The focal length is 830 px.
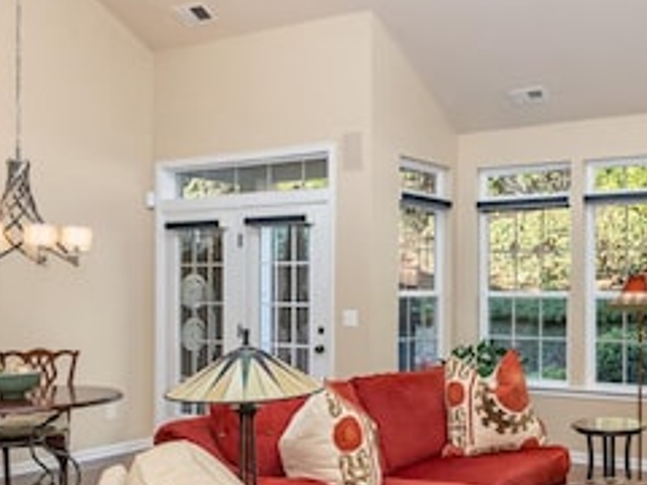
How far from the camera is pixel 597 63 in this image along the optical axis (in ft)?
18.2

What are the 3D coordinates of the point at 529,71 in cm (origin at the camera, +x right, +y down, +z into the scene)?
(149, -122, 583)

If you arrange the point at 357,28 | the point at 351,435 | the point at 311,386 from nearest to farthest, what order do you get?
the point at 311,386 < the point at 351,435 < the point at 357,28

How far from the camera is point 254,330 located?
21.9ft

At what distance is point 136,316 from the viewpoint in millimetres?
7306

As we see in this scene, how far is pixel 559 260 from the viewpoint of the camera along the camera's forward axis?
631 cm

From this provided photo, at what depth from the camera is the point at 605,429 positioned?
4.60m

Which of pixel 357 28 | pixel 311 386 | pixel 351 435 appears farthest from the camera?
pixel 357 28

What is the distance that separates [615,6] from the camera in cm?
505

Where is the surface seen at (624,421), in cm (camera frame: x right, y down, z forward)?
(183, 110, 480)

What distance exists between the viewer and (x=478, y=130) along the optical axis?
21.8 ft

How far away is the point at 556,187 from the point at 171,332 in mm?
3406

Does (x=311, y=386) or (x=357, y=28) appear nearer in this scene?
(x=311, y=386)

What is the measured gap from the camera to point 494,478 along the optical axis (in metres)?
3.81

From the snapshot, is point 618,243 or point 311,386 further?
point 618,243

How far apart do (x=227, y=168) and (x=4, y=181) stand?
1.58m

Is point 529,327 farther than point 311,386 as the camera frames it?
Yes

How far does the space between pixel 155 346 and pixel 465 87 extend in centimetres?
336

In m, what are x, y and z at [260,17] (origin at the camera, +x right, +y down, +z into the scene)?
(-0.42, -1.66, 6.42)

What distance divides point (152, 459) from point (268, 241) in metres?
4.72

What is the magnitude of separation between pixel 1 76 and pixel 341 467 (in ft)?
14.6

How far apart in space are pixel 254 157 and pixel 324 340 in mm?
1550

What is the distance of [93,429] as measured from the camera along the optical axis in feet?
22.6
